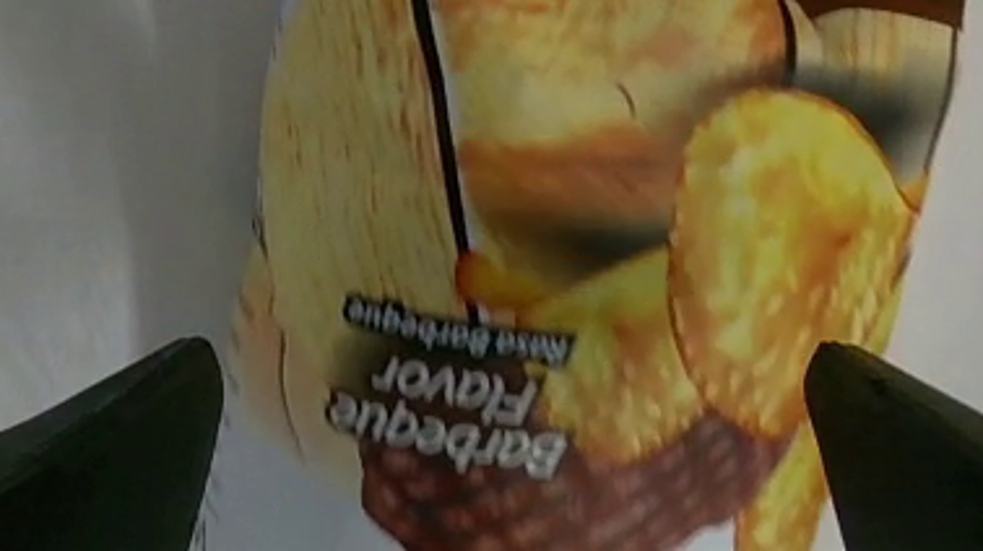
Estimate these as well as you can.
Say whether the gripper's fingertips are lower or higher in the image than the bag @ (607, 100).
In the image, the gripper's fingertips appear lower than the bag @ (607, 100).

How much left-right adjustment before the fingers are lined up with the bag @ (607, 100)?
Roughly 0.013 m right for the bag @ (607, 100).

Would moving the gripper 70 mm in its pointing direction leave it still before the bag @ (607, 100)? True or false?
false

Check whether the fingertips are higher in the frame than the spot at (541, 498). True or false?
True.

